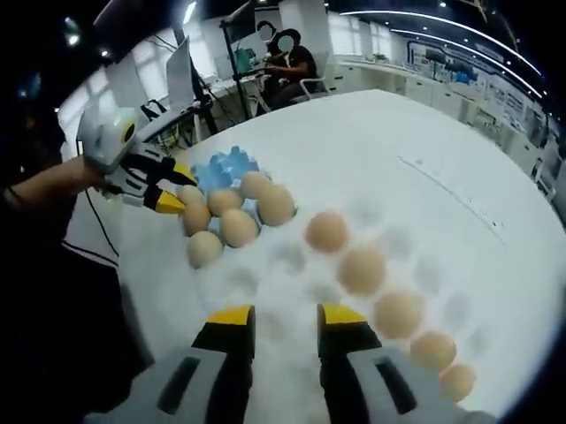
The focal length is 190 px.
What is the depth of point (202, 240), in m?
0.185
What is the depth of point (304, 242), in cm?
18.6
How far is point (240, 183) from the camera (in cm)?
24.8
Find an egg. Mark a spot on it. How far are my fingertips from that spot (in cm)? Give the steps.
Where the fingertips would meet: at (301, 294), depth ≈ 12.8 cm
Egg: at (276, 203), depth ≈ 20.5 cm
Ahead = object depth − fingertip depth = 20.5 − 12.8 = 7.7 cm
Right of the fingertips ≈ -2.2 cm
Down from the fingertips ≈ -7.2 cm
Total distance = √(ahead² + right² + down²) = √(7.7² + (-2.2)² + (-7.2)²) = 10.8 cm
